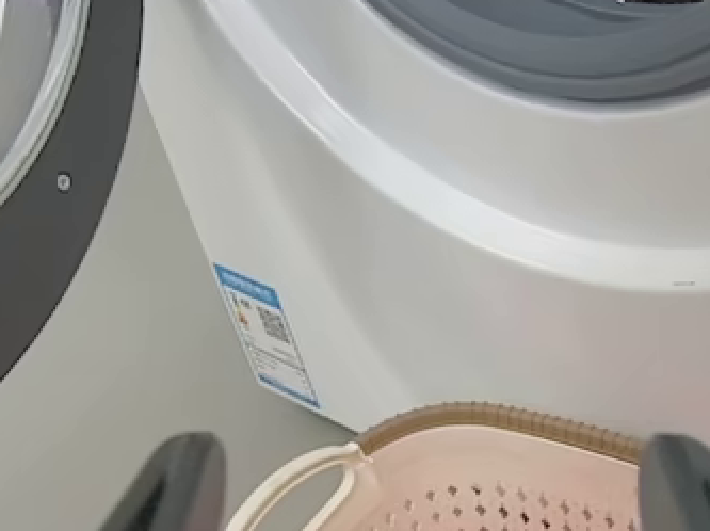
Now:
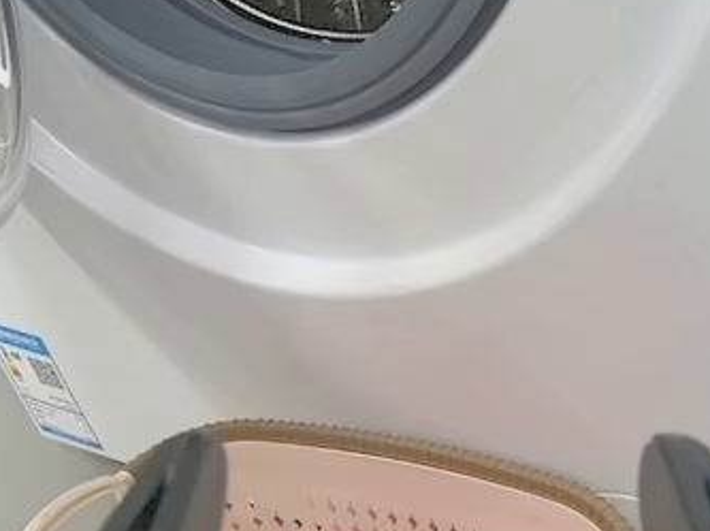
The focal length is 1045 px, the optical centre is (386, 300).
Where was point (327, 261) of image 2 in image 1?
[599, 243]
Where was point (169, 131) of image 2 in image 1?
[440, 85]
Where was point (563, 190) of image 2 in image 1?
out of view
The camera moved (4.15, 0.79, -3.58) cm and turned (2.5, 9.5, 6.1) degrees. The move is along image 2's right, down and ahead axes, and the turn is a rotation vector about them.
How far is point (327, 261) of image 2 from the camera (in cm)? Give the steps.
In image 1: (599, 243)
Lens distortion: small
Without the rotation = (599, 243) rotated by (-2.5, -9.5, -6.1) degrees = (418, 277)
Shift in x = 418 - 327 = 91 px
Pixels from centre = 418 - 386 = 32 px
Depth = (focal length * move right - pixels from centre * move ahead) / shift = (1045 * 4.15 - 32 * (-3.58)) / 91 = (4336.75 - (-114.56)) / 91 = 4451.31 / 91 = 48.9 cm
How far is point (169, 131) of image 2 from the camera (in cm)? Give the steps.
In image 1: (440, 85)
Lens distortion: small
Without the rotation = (440, 85) rotated by (-2.5, -9.5, -6.1) degrees = (246, 136)
Shift in x = 246 - 169 = 77 px
Pixels from centre = 246 - 386 = -140 px
Depth = (focal length * move right - pixels from centre * move ahead) / shift = (1045 * 4.15 - (-140) * (-3.58)) / 77 = (4336.75 - 501.2) / 77 = 3835.55 / 77 = 49.8 cm
